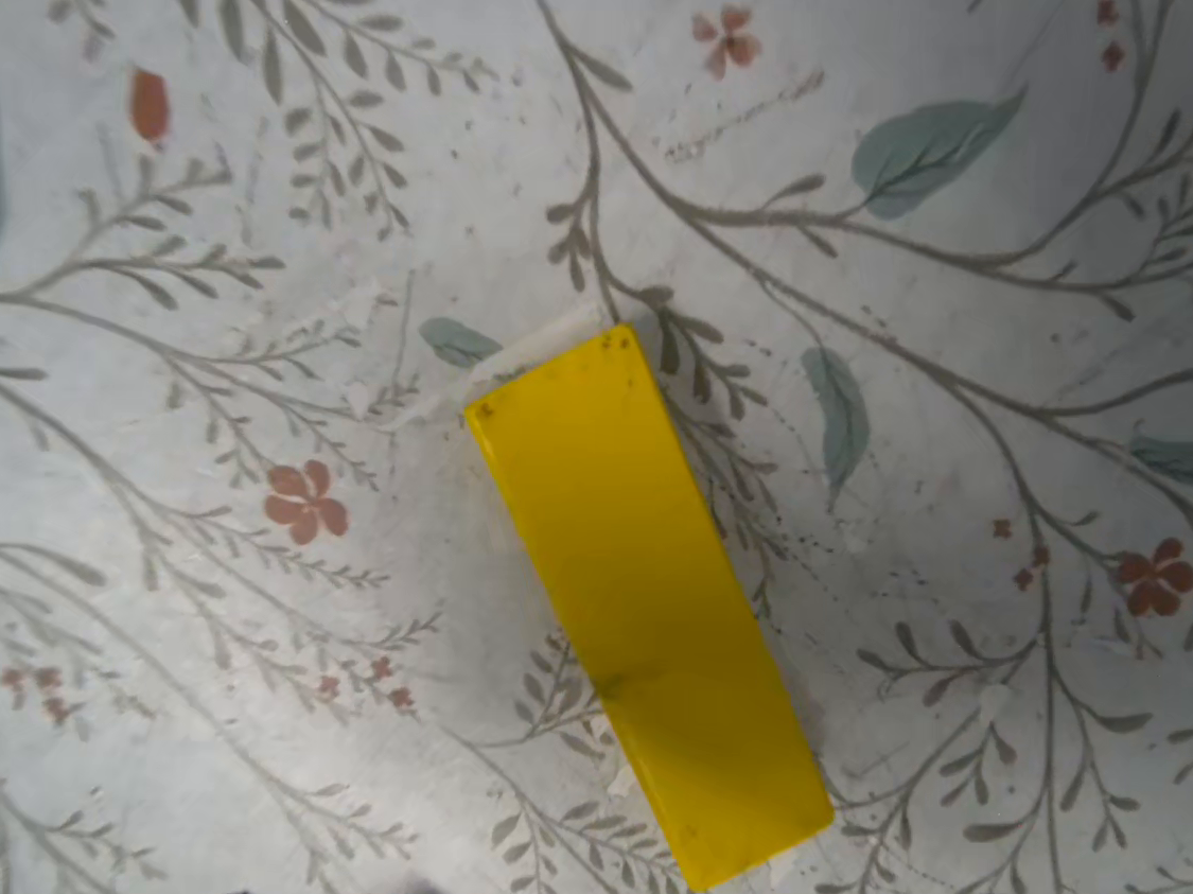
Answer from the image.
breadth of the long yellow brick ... 0.029 metres
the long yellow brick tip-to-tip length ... 0.089 metres
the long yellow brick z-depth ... 0.118 metres
